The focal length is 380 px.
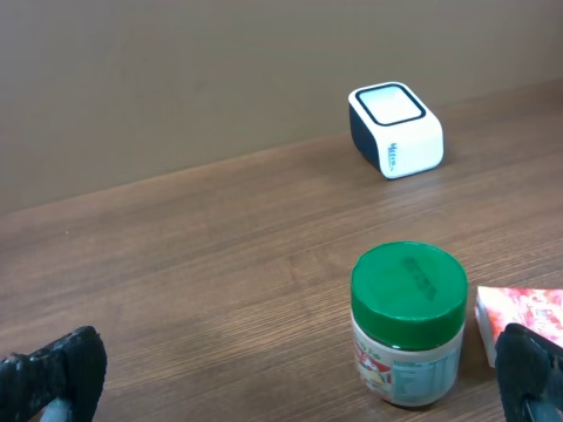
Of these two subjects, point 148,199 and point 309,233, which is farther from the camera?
point 148,199

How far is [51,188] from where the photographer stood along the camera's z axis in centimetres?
57.6

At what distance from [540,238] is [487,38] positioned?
429 millimetres

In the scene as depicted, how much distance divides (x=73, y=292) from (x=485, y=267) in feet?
1.286

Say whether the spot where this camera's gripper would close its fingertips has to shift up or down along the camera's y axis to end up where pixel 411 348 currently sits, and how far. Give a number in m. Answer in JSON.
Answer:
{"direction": "down", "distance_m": 0.039}

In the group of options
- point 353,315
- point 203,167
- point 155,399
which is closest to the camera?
point 353,315

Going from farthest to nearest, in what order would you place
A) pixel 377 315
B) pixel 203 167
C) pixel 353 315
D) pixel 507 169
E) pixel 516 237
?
pixel 203 167
pixel 507 169
pixel 516 237
pixel 353 315
pixel 377 315

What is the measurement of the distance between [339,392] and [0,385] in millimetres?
219

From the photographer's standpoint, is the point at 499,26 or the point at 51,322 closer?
the point at 51,322

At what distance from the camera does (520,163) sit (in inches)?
17.85

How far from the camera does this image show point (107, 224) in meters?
0.498

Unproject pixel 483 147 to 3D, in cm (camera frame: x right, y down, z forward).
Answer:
(27.7, -8.8, 50.5)

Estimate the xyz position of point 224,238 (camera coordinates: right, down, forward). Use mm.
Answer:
(-62, 31, 426)

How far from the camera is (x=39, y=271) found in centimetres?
43.3

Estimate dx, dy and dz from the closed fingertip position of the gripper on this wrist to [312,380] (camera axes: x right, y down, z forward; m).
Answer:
(0.017, 0.082, 0.164)

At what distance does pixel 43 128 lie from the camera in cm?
53.5

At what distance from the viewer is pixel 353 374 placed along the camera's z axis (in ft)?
0.845

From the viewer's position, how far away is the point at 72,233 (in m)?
0.492

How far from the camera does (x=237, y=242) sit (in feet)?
1.367

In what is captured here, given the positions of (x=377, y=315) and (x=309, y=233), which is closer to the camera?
(x=377, y=315)

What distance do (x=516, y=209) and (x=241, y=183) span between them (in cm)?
33.9

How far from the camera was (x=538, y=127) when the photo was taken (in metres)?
0.528

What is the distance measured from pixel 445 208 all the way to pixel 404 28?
328 mm

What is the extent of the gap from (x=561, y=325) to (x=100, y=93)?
567 millimetres

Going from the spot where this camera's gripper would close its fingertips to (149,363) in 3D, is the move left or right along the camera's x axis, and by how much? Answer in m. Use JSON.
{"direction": "left", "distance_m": 0.106}

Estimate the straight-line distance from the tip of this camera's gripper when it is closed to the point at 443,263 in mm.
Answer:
150

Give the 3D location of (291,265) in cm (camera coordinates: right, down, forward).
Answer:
(1.0, 5.2, 36.6)
